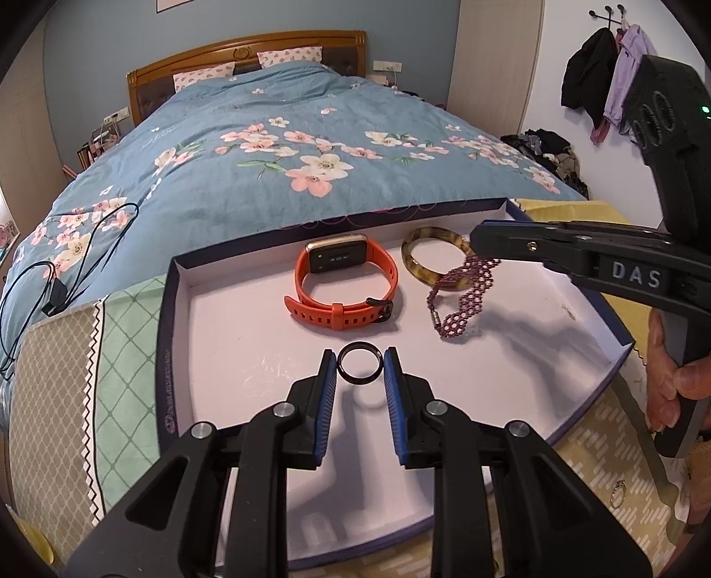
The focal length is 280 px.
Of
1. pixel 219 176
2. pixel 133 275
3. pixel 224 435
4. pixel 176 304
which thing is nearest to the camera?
pixel 224 435

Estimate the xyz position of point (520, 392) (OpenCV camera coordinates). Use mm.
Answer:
(102, 64, 139)

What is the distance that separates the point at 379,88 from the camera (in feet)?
3.989

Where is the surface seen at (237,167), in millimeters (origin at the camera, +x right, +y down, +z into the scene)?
(-198, -203, 398)

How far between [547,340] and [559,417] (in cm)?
6.0

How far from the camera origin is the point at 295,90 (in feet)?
3.814

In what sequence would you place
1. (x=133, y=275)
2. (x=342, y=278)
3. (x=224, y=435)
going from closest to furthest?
1. (x=224, y=435)
2. (x=342, y=278)
3. (x=133, y=275)

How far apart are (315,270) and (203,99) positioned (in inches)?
63.83

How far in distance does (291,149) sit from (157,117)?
3.981ft

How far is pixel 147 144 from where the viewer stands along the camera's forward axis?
0.624 m

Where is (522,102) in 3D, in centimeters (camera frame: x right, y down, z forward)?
(117.4, -131.0, 133.1)

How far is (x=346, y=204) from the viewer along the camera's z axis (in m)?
0.388

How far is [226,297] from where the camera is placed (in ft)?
0.581

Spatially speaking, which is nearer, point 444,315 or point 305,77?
point 444,315

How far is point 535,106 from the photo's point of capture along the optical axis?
1246 millimetres

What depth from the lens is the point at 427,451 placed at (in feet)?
0.213

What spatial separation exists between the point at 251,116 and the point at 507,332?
845mm

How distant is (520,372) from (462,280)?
7.8cm

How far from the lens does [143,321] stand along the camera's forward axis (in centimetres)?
15.8

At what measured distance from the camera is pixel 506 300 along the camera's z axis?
187mm

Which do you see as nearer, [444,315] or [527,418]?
[527,418]

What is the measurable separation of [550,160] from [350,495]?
1.723m

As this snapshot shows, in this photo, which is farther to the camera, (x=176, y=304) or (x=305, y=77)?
(x=305, y=77)
